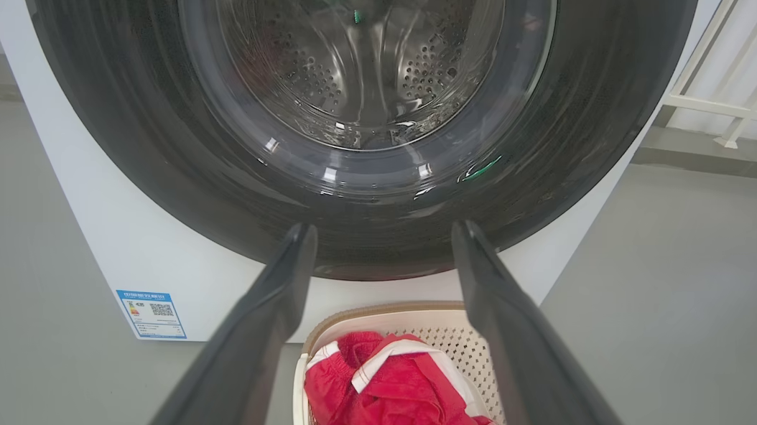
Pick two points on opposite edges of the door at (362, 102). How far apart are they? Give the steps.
True size ≈ 47.2 cm
Opposite edges: (70, 102), (658, 102)
Size in the image = 658 − 70 = 588 px
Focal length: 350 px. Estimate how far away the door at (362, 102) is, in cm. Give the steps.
Distance = focal length × true size ÷ size in the image = 350 × 47.2 ÷ 588 = 28.1 cm
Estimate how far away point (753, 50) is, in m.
1.239
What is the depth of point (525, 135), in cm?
32.6
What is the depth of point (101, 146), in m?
0.289
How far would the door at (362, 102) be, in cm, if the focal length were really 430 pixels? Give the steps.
Distance = focal length × true size ÷ size in the image = 430 × 47.2 ÷ 588 = 34.5 cm
